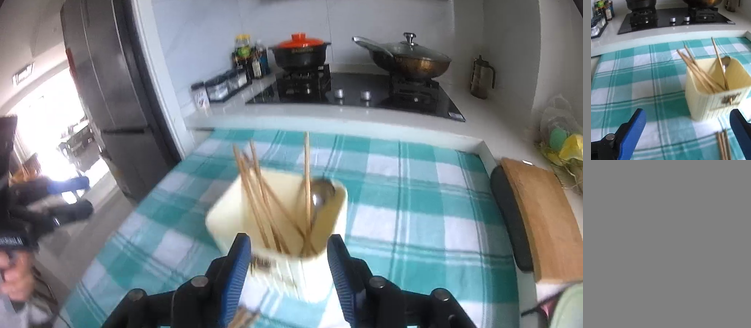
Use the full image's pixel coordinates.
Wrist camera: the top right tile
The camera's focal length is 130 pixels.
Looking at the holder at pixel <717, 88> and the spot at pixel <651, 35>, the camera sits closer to the holder at pixel <717, 88>.
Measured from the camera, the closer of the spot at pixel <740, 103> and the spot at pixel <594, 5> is the spot at pixel <740, 103>.
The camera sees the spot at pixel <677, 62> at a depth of 55.4 centimetres.
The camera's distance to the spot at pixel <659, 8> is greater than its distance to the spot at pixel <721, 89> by 65.8 centimetres.
